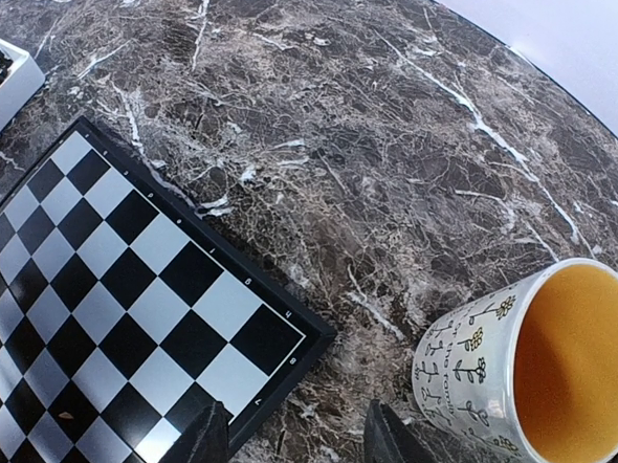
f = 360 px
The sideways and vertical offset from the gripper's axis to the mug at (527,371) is 0.135 m to the right and 0.055 m down.
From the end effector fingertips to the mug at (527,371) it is 0.157 m.
